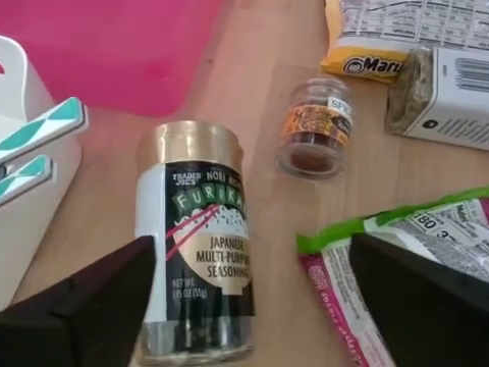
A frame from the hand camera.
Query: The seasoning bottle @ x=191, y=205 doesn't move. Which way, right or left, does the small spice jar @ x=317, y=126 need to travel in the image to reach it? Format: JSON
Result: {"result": "left"}
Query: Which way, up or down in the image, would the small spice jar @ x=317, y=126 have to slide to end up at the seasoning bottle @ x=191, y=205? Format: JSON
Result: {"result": "down"}
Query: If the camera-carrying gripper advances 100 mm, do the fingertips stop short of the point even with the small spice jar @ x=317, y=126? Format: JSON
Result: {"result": false}
